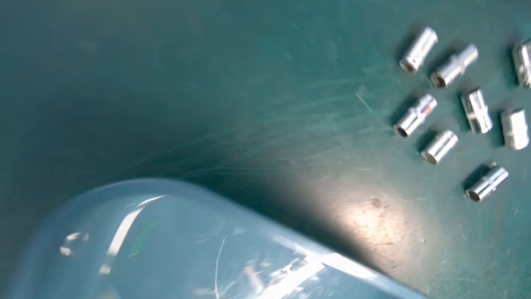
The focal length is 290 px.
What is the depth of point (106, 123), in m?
0.161
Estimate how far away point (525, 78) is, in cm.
19.2
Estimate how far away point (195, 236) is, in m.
0.183
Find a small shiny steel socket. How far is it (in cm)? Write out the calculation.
Pixel: (456, 66)
Opposite edges: (435, 85), (476, 47)
Span in pixels = √((476 - 435)² + (85 - 47)²) = 56 px
True span ≈ 3.5 cm
Depth = focal length · true span / span in pixels = 290 · 3.5 / 56 = 18.1 cm
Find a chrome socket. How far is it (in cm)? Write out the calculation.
Pixel: (421, 109)
Opposite edges: (398, 133), (433, 98)
Span in pixels = √((433 - 398)² + (133 - 98)²) = 49 px
True span ≈ 3.1 cm
Depth = focal length · true span / span in pixels = 290 · 3.1 / 49 = 18.3 cm
